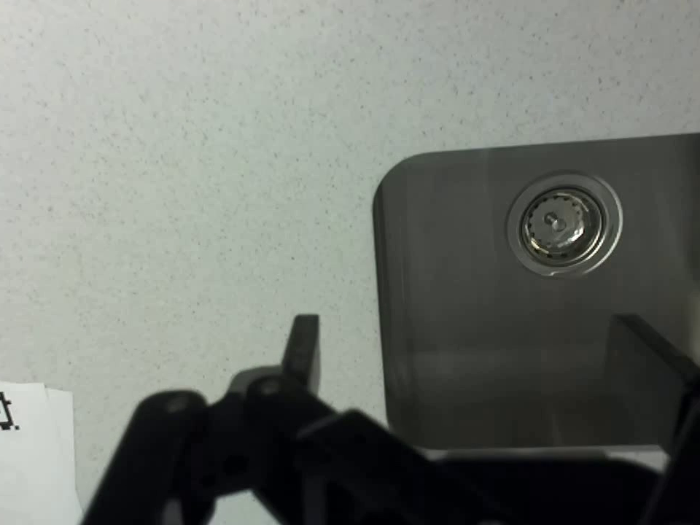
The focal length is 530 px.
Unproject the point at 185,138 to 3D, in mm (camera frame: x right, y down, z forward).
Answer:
(-124, -93, 405)

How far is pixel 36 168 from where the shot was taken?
0.422m

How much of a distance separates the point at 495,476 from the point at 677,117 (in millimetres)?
374

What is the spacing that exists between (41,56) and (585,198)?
1.654 feet

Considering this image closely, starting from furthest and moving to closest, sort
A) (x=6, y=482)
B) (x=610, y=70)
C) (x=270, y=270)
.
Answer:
(x=6, y=482) > (x=270, y=270) > (x=610, y=70)

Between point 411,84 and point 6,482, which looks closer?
point 411,84

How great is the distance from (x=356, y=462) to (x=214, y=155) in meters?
0.356

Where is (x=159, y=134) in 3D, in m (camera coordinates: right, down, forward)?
(-0.144, -0.096, 0.405)

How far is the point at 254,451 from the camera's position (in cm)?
11.5

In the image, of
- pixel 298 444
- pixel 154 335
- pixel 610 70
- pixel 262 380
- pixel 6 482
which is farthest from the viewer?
pixel 6 482

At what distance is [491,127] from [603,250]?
0.263 metres

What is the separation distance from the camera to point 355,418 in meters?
0.098

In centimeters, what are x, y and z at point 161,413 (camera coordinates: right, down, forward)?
(-3.7, 2.9, 10.5)

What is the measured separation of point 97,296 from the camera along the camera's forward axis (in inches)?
17.77

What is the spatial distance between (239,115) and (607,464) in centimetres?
35.9

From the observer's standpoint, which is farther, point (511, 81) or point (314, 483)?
point (511, 81)

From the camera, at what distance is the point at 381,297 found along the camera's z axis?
44.2 cm

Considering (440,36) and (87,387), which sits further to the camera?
(87,387)

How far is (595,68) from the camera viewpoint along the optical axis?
0.366m

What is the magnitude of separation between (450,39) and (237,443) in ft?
1.092

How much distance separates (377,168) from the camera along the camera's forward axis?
0.400 m

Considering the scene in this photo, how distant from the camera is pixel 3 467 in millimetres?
516

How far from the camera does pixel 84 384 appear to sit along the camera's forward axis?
480mm
